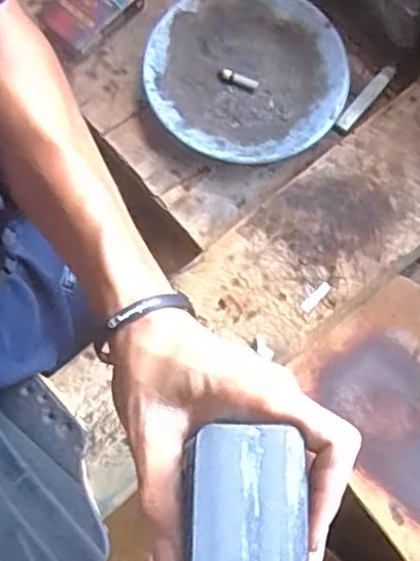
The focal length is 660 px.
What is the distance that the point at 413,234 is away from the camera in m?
0.611

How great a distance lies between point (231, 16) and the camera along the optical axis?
2.227 feet

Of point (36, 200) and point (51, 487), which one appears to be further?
point (51, 487)

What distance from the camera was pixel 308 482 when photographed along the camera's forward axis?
10.99 inches

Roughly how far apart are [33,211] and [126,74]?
320mm

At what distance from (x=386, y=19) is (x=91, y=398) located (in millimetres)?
454

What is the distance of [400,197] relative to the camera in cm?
62.1

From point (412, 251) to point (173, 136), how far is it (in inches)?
9.92

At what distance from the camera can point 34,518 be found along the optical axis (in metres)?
0.529

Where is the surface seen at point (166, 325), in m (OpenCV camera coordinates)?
(-0.022, 0.024, 0.338)

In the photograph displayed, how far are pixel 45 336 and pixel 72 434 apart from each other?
3.44 inches

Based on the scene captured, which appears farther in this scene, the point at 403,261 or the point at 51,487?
the point at 403,261

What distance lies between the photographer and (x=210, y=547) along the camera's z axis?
0.863ft

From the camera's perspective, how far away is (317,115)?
0.637 meters

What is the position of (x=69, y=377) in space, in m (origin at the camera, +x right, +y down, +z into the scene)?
(-0.122, 0.085, 0.575)

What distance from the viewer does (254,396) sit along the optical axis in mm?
293

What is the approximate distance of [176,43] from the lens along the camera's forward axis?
2.201 ft

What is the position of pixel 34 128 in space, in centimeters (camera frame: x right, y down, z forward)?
(-9.9, -8.5, 38.3)

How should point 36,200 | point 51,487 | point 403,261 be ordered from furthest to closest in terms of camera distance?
point 403,261, point 51,487, point 36,200

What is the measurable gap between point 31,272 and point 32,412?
0.389ft

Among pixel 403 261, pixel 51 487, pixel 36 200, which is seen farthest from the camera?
pixel 403 261

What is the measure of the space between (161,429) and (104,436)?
0.271 m
